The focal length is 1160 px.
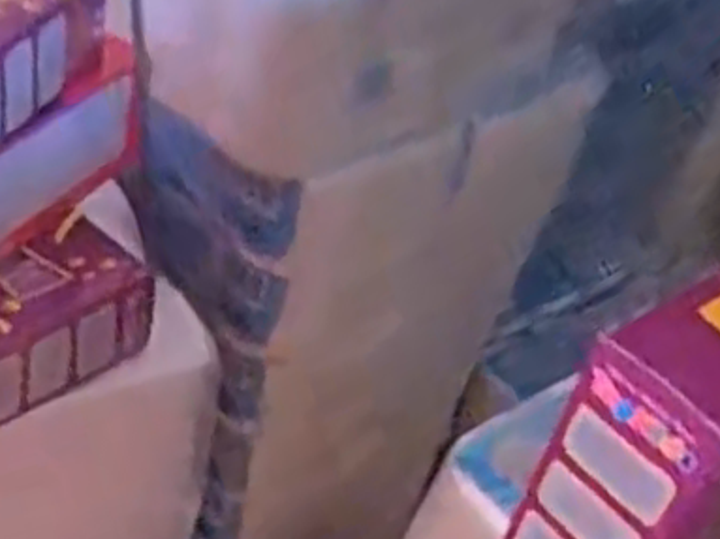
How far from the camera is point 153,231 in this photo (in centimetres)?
77.8

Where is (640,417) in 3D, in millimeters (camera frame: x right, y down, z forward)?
(111, 60, 482)

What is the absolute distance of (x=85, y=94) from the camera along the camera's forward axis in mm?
704

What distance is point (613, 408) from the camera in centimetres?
48.9

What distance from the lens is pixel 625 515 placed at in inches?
19.78

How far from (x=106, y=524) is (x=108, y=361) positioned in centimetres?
22.2

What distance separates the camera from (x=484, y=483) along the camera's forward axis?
68.1 cm

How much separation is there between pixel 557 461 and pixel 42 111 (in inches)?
14.21

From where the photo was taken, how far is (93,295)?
700 mm

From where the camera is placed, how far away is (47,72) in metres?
0.673

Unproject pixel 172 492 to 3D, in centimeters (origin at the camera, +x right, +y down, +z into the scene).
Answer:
(-15.1, 18.0, 91.2)

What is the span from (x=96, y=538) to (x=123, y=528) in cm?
2.3

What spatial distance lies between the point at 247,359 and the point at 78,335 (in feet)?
0.742

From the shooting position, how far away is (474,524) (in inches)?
26.73

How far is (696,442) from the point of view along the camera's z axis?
0.473 m

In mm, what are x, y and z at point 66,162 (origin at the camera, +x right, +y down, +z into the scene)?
(-178, -65, 691)
